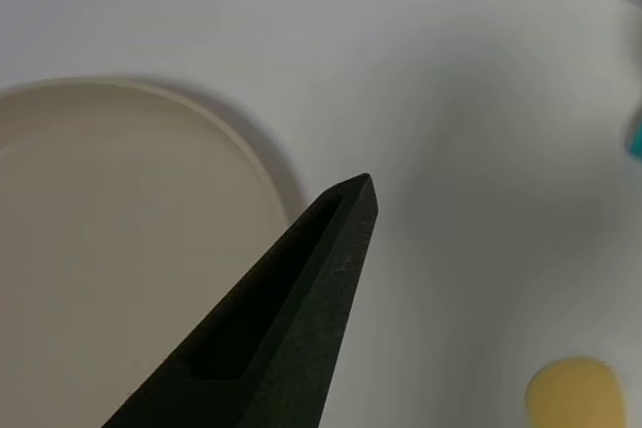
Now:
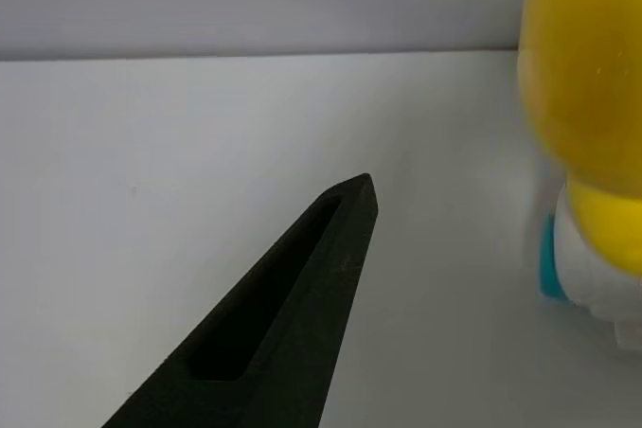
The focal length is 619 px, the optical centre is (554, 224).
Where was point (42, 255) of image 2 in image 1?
[298, 22]
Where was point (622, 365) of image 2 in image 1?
[639, 220]
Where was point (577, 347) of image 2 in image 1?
[617, 200]
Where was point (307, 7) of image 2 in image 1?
out of view
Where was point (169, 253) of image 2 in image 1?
[382, 52]
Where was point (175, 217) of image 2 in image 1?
[392, 32]
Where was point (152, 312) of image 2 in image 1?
[361, 83]
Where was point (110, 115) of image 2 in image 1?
out of view
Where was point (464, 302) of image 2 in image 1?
[558, 150]
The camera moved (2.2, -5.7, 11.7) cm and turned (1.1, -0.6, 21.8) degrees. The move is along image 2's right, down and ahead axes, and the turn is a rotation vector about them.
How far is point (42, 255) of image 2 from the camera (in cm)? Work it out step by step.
In image 1: (298, 22)
Lens distortion: too large to triangulate
Estimated depth ≈ 22.7 cm
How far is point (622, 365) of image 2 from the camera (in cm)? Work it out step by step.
In image 1: (639, 220)
Lens distortion: small
With the camera's turn undone = (639, 220) rotated by (-1.1, 0.6, -21.8) degrees = (640, 199)
Disparity in y = 199 - 365 = -166 px
Pixels from centre = 199 - 224 = -25 px
Depth = (focal length * move down - pixels from centre * move ahead) / disparity = (619 * (-5.7) - (-25) * 11.7) / (-166) = (-3528.3 - (-292.5)) / (-166) = -3235.8 / (-166) = 19.5 cm
